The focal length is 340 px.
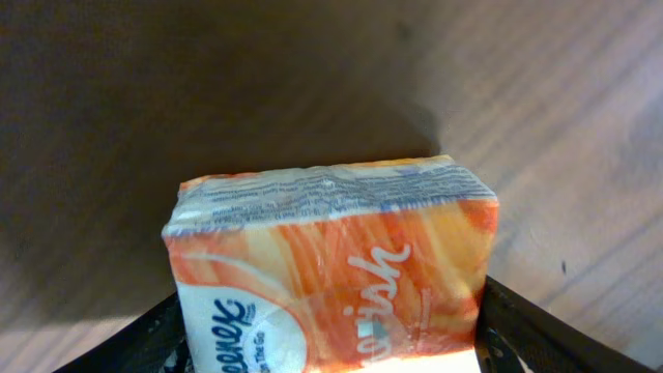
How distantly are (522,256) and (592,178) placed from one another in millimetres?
37

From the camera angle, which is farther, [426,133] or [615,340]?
[615,340]

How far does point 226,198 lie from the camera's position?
76 millimetres

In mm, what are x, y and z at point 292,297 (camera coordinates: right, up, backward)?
(-8, -24, -71)

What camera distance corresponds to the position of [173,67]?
76mm

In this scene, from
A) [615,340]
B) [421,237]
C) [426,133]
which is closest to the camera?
[421,237]

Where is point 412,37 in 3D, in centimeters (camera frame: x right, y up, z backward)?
(2.2, 3.8, -8.6)

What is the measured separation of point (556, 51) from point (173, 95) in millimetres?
106

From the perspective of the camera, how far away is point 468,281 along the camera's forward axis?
7.6 cm

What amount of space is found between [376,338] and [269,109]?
0.198 ft

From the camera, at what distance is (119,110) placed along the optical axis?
7.7 cm

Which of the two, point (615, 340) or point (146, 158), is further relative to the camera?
point (615, 340)

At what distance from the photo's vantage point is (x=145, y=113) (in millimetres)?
79

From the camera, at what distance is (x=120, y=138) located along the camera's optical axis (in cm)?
7.9

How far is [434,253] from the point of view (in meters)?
0.07

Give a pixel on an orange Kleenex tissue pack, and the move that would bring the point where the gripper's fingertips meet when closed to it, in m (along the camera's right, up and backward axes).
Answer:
(332, 260), offset (0.001, 0.019, 0.025)

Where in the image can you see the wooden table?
(580, 124)

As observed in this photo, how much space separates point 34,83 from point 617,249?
202 millimetres

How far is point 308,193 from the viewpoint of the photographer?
78 millimetres
